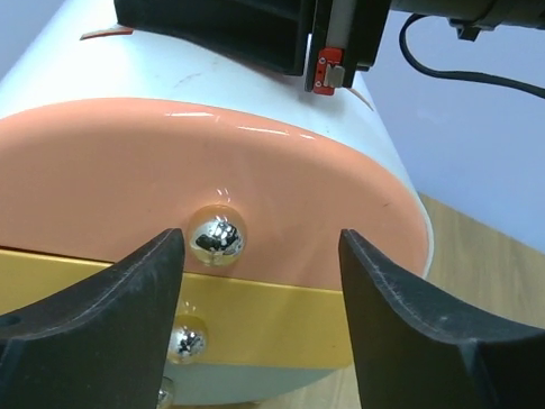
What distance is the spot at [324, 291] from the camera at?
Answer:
The range from the camera to the spot at [324, 291] is 20.4 cm.
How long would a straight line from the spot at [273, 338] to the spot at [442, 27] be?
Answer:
Straight-line distance, the spot at [273, 338] to the spot at [442, 27]: 44.2 cm.
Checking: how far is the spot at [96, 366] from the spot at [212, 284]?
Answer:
The segment joining the spot at [96, 366] and the spot at [212, 284] has a length of 11.3 cm.
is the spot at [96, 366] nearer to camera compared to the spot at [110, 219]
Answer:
yep
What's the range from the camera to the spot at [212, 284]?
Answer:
Seen from the camera, the spot at [212, 284] lies at a depth of 19.4 cm.
